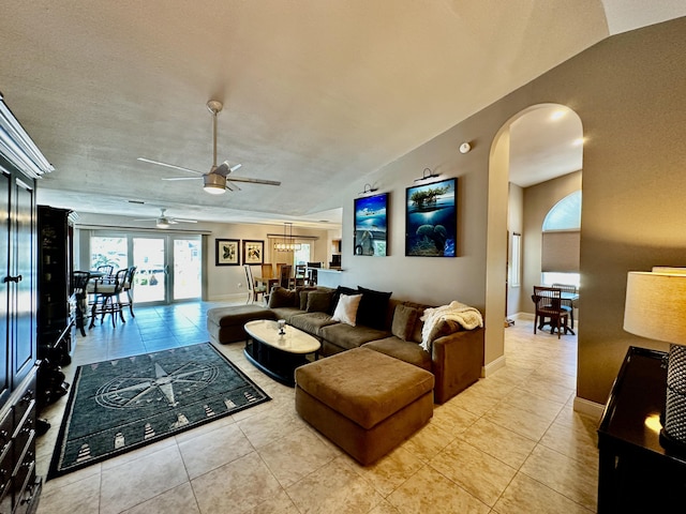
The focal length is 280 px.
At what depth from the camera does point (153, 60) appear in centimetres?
219

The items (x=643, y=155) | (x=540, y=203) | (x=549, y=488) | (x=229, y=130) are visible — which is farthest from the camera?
(x=540, y=203)

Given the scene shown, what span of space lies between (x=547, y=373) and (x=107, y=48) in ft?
17.6

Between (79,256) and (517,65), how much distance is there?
9.09 m

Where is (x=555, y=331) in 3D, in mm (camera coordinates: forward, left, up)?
(5289, -4027, -1410)

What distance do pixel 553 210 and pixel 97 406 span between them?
26.7 feet

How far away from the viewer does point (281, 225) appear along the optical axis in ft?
31.0

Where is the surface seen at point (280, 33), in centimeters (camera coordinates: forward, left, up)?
(208, 47, 166)

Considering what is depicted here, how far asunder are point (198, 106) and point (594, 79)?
3.69m

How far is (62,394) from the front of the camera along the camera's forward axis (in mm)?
2773

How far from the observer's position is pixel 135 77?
2.34 metres

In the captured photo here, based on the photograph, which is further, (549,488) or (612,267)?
(612,267)

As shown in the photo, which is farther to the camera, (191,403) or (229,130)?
(229,130)

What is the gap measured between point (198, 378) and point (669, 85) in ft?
16.7

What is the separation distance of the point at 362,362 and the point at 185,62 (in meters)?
2.93

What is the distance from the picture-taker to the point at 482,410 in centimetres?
263

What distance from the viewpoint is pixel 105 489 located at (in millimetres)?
1724

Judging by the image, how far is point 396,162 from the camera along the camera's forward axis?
14.2 feet

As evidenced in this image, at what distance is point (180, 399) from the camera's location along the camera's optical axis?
277 cm

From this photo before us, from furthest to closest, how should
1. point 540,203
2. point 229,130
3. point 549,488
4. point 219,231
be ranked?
point 219,231 > point 540,203 > point 229,130 > point 549,488

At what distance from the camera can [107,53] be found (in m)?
2.08

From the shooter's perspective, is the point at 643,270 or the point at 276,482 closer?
the point at 276,482

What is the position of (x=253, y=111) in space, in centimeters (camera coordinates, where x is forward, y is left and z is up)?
(296, 95, 154)
